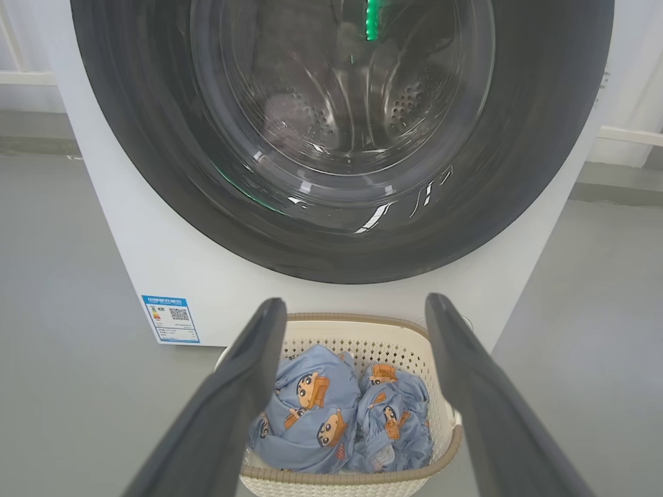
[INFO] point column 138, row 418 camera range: 21.0 inches
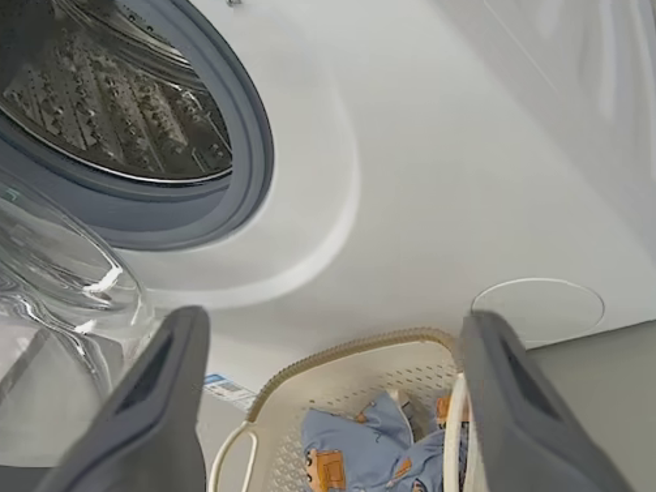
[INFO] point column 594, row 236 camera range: 17.6 inches
